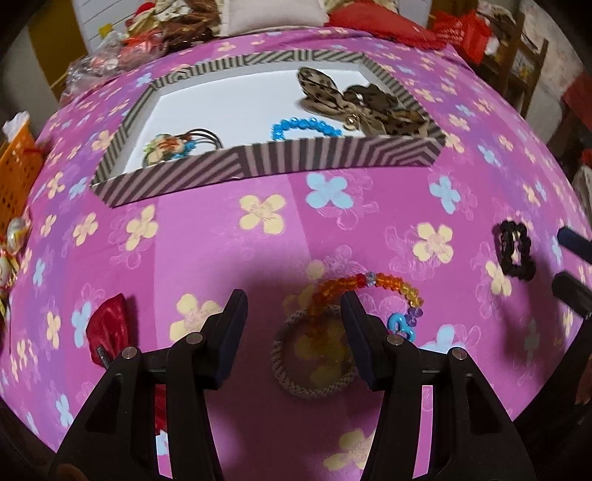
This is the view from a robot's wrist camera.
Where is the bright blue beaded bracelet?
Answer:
In the striped box
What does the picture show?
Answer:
A black gripper is over a table with a pink and purple flowered cloth, with beaded bracelets and a striped box holding a few accessories.
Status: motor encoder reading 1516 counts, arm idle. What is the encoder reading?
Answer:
1516 counts
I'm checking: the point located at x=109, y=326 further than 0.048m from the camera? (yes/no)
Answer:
Yes.
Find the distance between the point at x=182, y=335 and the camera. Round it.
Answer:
0.13m.
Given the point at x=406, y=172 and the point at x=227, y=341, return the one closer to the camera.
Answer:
The point at x=227, y=341.
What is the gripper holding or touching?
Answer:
Apparently nothing; its fingers are open
